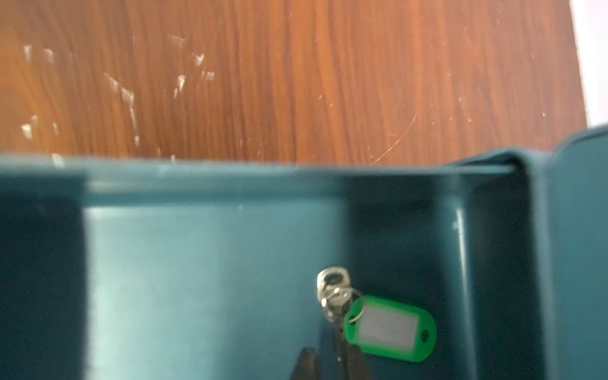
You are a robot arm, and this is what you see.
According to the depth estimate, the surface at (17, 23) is 16.7 centimeters from the camera.
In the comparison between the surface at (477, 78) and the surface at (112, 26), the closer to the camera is the surface at (112, 26).
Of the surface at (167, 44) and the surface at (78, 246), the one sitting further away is the surface at (167, 44).
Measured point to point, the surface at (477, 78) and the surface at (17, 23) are 40.7 centimeters apart.
